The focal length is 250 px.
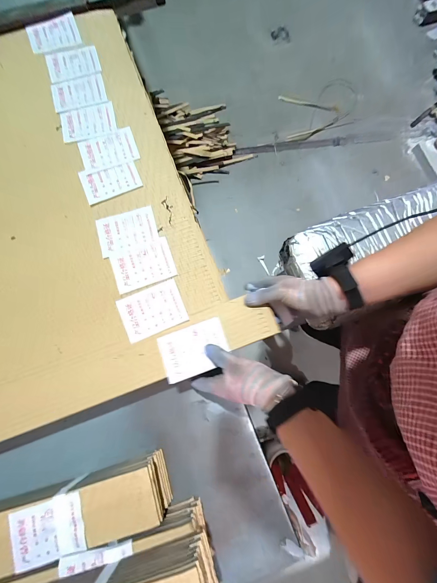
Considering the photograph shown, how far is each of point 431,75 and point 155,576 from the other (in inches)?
94.07

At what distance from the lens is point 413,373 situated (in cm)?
24.2

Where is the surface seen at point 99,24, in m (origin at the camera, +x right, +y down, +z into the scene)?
(-0.238, -0.533, 0.495)

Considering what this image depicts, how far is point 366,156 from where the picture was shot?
1.402 meters

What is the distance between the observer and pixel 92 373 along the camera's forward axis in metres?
0.401

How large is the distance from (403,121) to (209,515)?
2026 millimetres

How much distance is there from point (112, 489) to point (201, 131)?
141.4cm

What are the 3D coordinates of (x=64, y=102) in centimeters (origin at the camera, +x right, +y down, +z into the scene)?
(-29.9, -36.7, 48.2)

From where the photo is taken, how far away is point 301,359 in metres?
1.204

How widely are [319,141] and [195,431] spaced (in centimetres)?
156.5

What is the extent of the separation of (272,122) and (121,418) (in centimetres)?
154.4

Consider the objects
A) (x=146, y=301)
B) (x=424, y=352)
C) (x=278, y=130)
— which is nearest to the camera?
(x=424, y=352)

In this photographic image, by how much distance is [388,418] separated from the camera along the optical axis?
1.302 feet

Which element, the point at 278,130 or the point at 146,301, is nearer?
the point at 146,301

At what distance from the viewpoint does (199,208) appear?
4.539 feet

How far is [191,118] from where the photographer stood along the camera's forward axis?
4.240 feet

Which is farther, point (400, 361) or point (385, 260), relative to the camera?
point (385, 260)

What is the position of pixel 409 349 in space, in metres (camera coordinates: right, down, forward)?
(0.197, 0.060, 0.256)

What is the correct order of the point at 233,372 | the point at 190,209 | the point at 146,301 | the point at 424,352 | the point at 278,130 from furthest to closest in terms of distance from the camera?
the point at 278,130
the point at 190,209
the point at 146,301
the point at 233,372
the point at 424,352

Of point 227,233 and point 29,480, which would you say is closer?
point 29,480

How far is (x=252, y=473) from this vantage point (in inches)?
16.80

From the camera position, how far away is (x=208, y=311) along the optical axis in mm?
422

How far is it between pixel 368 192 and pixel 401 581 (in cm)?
165.9
